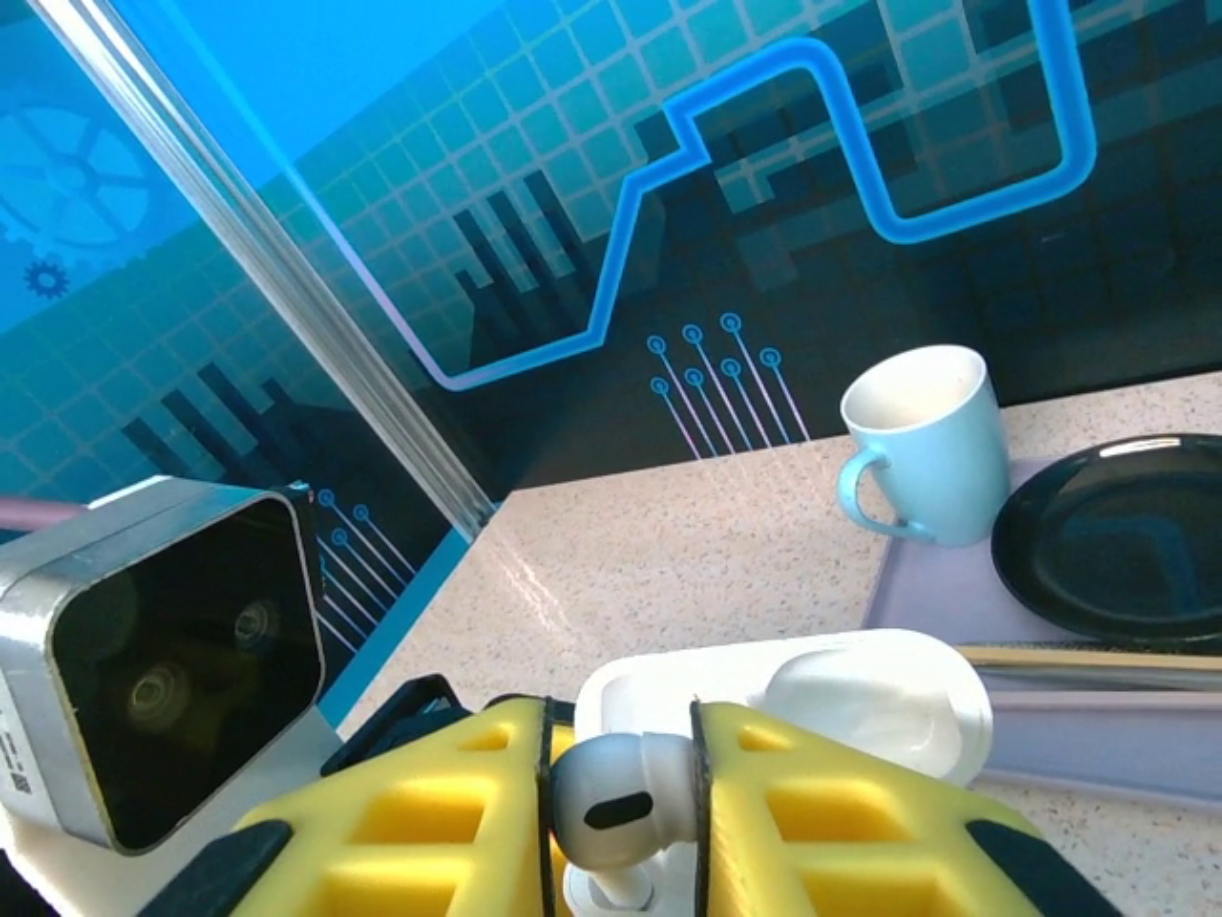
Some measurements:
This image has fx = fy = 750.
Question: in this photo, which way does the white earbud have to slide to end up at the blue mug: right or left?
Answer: right

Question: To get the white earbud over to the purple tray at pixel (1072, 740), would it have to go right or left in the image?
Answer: right

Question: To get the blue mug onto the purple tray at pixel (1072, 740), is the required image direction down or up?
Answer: down

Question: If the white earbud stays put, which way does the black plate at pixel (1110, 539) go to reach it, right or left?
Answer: left

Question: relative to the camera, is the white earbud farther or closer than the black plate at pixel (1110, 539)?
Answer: closer

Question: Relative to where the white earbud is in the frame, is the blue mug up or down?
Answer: up

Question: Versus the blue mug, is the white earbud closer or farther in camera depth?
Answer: closer

